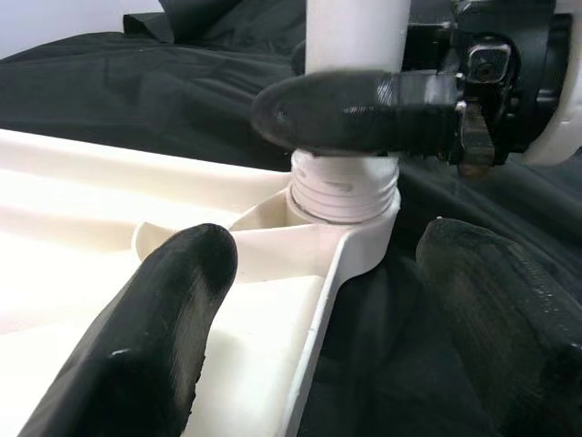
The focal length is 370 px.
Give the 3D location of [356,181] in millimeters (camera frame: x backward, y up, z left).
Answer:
(-164, 15, -28)

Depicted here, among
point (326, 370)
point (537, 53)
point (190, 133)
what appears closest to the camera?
point (537, 53)

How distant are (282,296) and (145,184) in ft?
0.35

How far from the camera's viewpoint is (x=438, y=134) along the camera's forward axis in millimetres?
114

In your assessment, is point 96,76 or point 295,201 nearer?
point 295,201

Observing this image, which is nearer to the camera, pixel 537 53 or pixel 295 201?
pixel 537 53

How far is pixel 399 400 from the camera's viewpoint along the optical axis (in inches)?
5.81

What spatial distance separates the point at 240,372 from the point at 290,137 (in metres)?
0.09

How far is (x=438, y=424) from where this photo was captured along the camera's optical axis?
140 mm

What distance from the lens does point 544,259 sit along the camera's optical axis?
0.666ft

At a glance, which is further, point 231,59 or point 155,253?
point 231,59

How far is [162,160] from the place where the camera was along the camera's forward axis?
0.699 feet

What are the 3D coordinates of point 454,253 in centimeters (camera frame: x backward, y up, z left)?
(-8.1, -0.8, -3.5)

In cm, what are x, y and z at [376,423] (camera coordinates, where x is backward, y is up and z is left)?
(-14.0, -7.9, -3.2)

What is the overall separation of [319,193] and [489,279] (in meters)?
0.11

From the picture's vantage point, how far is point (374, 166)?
161 mm

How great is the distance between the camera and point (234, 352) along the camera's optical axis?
5.91 inches

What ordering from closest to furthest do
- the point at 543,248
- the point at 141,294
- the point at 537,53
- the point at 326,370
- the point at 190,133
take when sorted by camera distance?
the point at 141,294
the point at 537,53
the point at 326,370
the point at 543,248
the point at 190,133

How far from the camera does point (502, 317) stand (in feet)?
0.21

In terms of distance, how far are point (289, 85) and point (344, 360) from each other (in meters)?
0.12

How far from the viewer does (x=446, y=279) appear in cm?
8.4

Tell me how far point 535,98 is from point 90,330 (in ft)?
0.43
